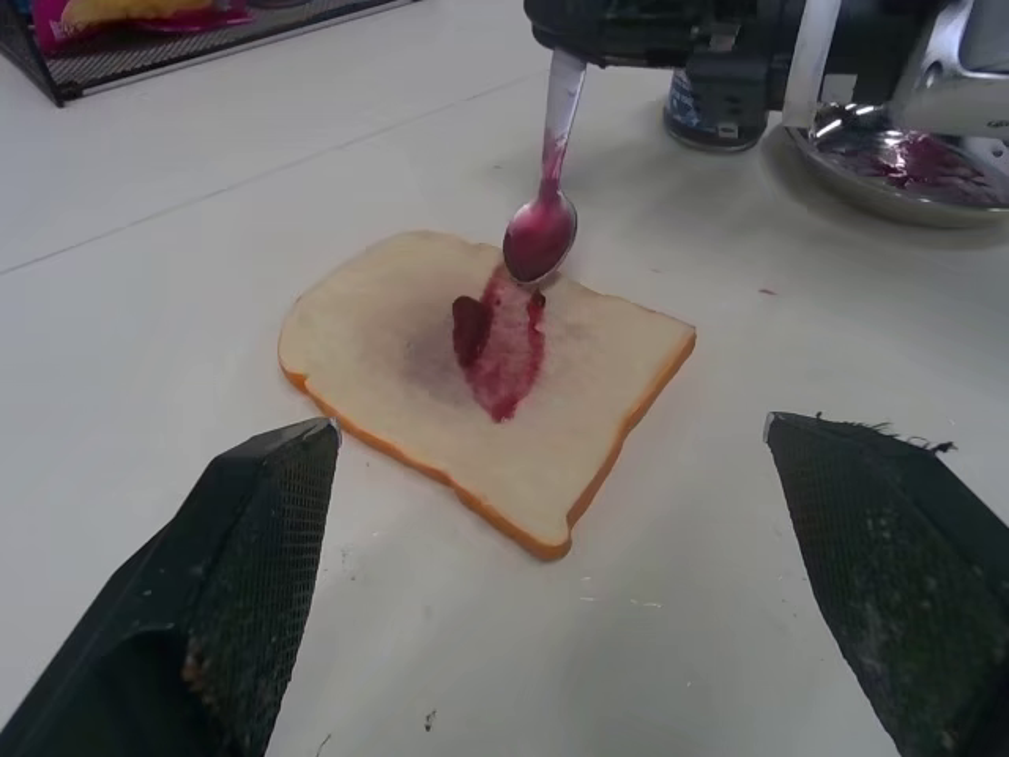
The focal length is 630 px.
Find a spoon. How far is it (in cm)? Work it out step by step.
Pixel: (541, 232)
Edge pixels: (527, 283), (586, 64)
Size in pixels = √((586 - 527)² + (283 - 64)²) = 227 px
Actual size ≈ 8.3 cm
Depth = focal length × actual size / size in pixels = 630 × 8.3 / 227 = 23.0 cm
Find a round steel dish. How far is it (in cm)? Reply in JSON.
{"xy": [912, 177], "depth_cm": 32.3}
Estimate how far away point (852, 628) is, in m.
0.079
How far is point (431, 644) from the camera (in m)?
0.167
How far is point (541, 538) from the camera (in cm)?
18.1
